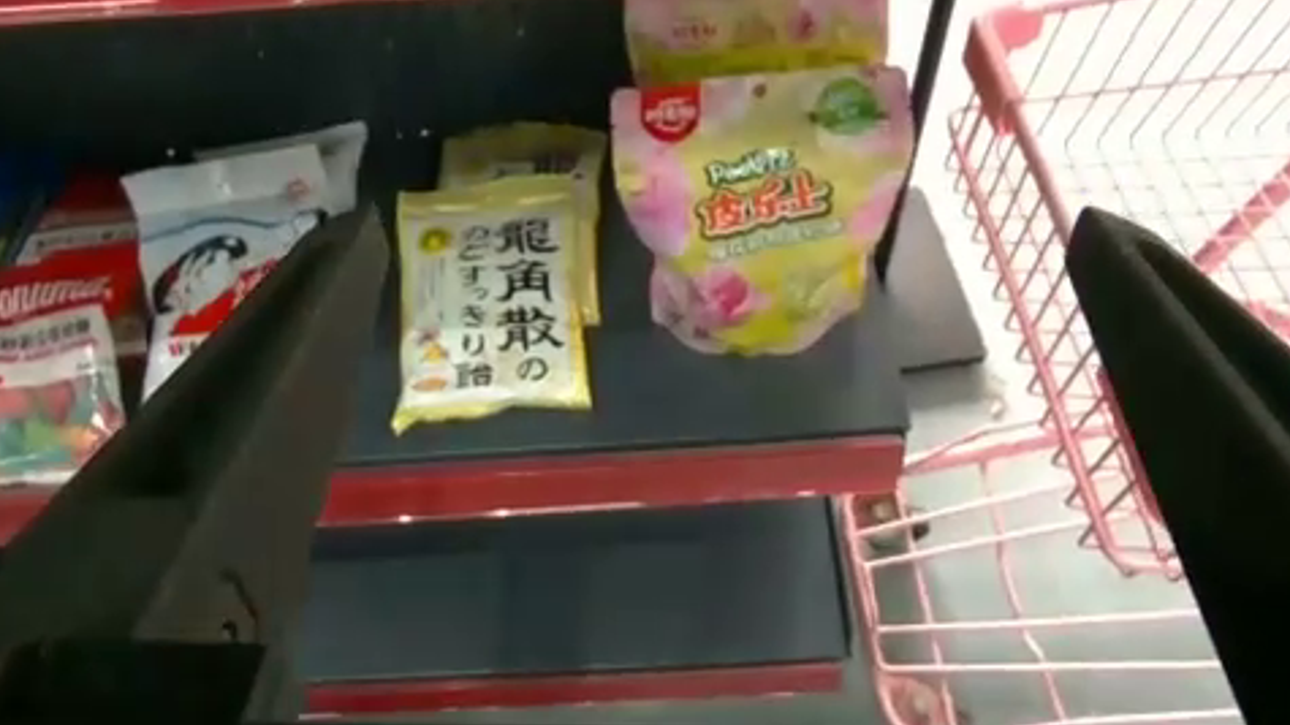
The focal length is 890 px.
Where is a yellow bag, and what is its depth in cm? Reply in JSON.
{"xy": [495, 308], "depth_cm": 62.5}
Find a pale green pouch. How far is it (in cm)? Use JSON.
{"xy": [759, 196], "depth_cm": 54.6}
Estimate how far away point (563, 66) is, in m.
0.70
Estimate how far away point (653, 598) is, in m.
0.93
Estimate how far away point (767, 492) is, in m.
0.61
